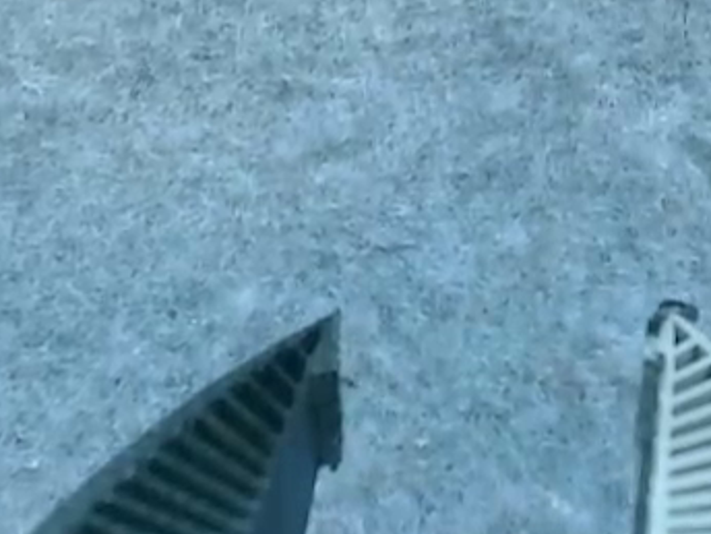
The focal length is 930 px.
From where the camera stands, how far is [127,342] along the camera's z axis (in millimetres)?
196

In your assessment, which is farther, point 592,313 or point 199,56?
point 199,56

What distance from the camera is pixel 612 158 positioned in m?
0.19

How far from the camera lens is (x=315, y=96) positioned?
0.20 meters

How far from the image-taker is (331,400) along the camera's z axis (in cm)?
12.4

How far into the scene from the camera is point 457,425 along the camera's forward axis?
184mm

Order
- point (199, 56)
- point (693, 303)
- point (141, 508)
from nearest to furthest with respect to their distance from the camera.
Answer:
point (141, 508) < point (693, 303) < point (199, 56)

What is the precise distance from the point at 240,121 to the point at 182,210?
23 millimetres

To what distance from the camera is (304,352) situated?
0.12 m

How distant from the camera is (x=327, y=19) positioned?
0.660ft

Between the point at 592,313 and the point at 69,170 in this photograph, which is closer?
the point at 592,313

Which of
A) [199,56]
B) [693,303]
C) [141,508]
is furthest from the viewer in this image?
[199,56]

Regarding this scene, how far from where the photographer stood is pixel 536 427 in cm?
18.2

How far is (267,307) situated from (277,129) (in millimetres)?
38

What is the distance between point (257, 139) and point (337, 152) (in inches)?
0.70

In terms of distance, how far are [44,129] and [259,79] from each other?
0.160ft

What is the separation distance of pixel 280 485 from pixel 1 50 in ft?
0.48

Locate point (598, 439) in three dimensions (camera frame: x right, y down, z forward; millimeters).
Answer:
(47, 33, 181)

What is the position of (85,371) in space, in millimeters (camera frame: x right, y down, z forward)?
(-55, 21, 197)

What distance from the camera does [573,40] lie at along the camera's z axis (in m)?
0.19

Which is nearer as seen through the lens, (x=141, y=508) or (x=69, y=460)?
(x=141, y=508)

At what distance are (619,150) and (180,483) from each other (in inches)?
4.85

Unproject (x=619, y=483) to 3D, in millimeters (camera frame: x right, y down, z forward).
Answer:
(50, 41, 179)
